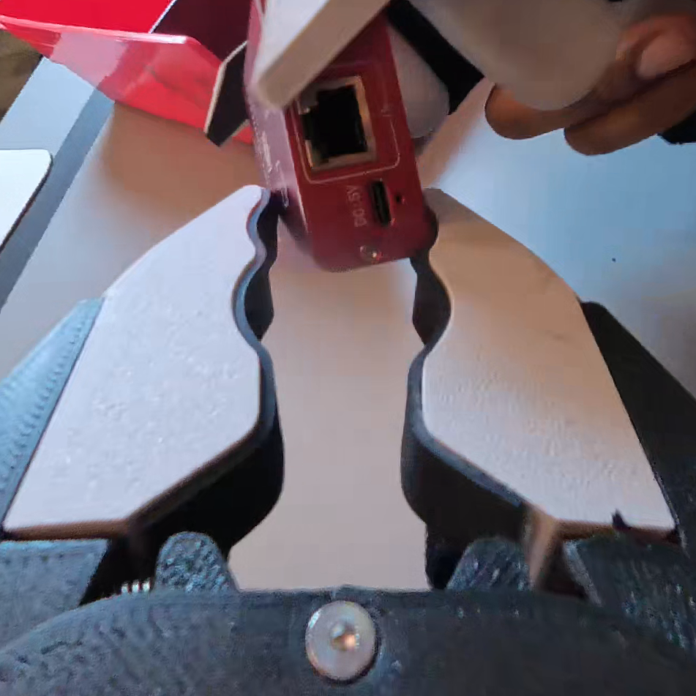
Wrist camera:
Q1. I'm trying to tell which is farther from the camera, point (328, 667) or point (25, 337).
A1. point (25, 337)

Q2. How far off is point (293, 664) from point (628, 655) (centimetres)? Just the number.
A2. 2.8

Q3. Point (293, 664) or point (559, 372): which one is nearer the camera?
A3. point (293, 664)

Q4. Which one's further back, point (244, 231) or point (99, 680)?
A4. point (244, 231)

Q5. What is the depth value of point (628, 655) (centimetres)? Just the number.
A5. 5.5

Q6. Let me check the distance from point (328, 667) to point (99, 680). In centimetres, please. Just the number.
A6. 1.9

Q7. What is the Euclidean distance between point (25, 337) and point (244, 231) (centimetres)? Just the number.
A7. 32.4

